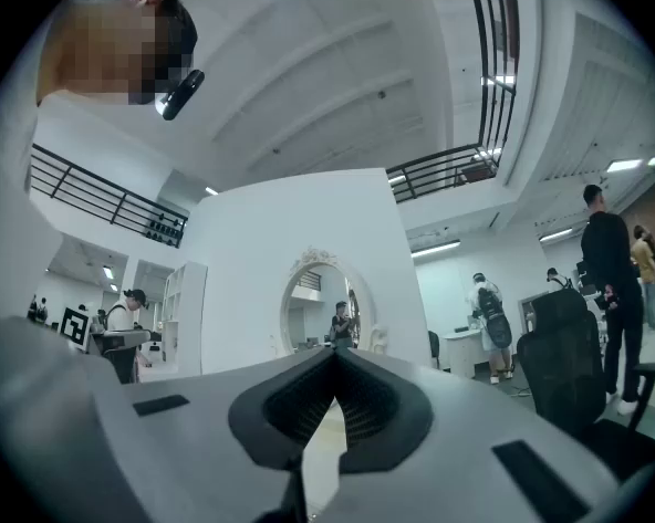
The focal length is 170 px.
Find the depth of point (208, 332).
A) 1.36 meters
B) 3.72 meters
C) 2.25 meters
A)
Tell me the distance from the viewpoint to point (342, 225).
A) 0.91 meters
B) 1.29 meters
A)
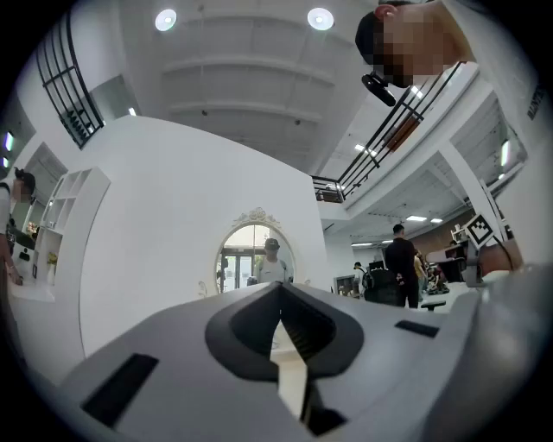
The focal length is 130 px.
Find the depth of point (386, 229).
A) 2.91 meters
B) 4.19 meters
B)
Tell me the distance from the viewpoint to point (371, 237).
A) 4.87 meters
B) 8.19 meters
A)
